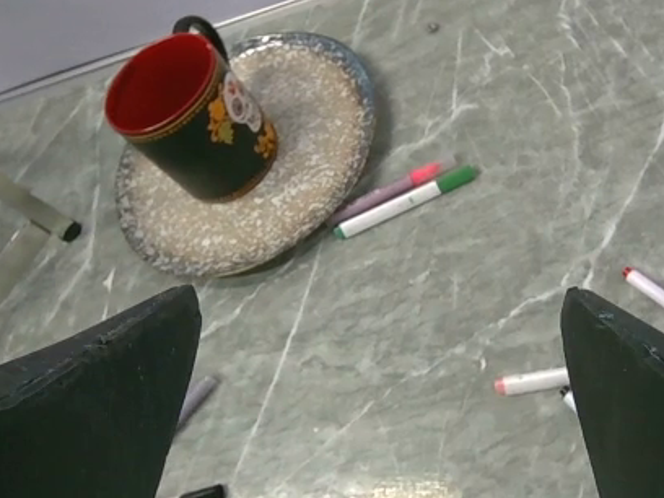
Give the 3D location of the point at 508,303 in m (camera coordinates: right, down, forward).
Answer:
(0.126, 0.039, 0.449)

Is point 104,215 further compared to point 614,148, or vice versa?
point 104,215

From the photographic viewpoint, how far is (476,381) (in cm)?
43.5

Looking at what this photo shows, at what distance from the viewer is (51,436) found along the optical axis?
9.6 cm

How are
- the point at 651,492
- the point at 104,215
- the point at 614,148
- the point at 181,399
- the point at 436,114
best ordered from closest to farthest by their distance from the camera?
1. the point at 651,492
2. the point at 181,399
3. the point at 614,148
4. the point at 436,114
5. the point at 104,215

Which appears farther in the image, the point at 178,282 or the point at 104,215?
the point at 104,215

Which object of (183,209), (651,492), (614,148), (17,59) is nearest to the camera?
(651,492)

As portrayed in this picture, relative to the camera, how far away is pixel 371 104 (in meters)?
0.564

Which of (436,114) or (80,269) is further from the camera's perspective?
(80,269)

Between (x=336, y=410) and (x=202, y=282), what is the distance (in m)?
0.180

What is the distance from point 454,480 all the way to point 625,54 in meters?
0.362

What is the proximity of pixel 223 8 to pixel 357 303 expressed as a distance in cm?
42.1

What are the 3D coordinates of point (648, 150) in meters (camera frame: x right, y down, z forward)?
(0.237, -0.074, 0.455)

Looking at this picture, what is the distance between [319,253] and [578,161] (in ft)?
0.724

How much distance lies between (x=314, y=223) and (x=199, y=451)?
0.196 meters

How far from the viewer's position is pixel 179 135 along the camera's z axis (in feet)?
1.692

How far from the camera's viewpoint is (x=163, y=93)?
1.892 feet

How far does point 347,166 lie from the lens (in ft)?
1.803

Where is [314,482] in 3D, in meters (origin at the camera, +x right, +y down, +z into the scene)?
(-0.011, 0.161, 0.452)

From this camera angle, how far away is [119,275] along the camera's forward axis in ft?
2.040

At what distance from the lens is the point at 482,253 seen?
475mm

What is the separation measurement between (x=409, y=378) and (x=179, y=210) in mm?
284

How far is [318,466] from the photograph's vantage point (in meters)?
0.456
